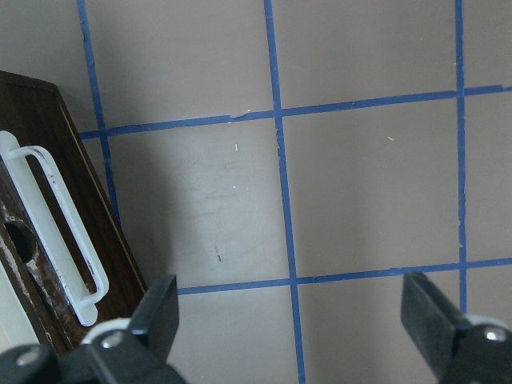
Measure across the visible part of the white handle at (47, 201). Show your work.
Physical size ≈ 16.3 cm
Opposite edges: (22, 147), (95, 302)
Size in the image = √((95 − 22)² + (302 − 147)²) = 171 px
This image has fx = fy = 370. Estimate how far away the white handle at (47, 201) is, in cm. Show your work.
Distance from the camera = focal length × physical size / size in the image = 370 × 16.3 / 171 = 35.3 cm
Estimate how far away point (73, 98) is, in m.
0.498
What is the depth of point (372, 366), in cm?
55.5
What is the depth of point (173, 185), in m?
0.515
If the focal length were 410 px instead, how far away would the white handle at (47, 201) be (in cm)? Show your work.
Distance from the camera = focal length × physical size / size in the image = 410 × 16.3 / 171 = 39.1 cm
